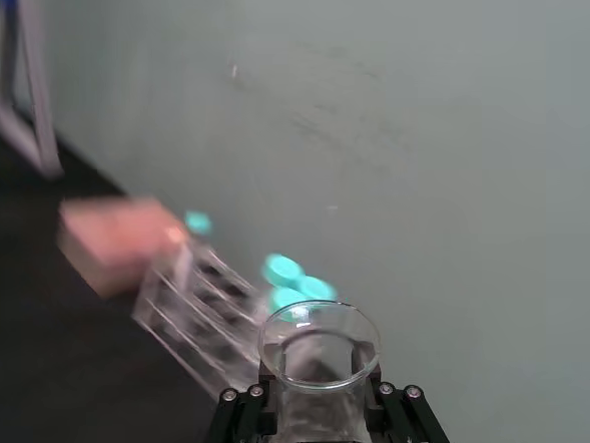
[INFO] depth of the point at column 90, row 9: 1015mm
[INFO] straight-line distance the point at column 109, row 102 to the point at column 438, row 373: 1006mm
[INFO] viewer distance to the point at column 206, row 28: 819mm
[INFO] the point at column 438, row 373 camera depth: 678mm
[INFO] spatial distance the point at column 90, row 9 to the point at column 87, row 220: 865mm
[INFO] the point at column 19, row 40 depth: 508mm
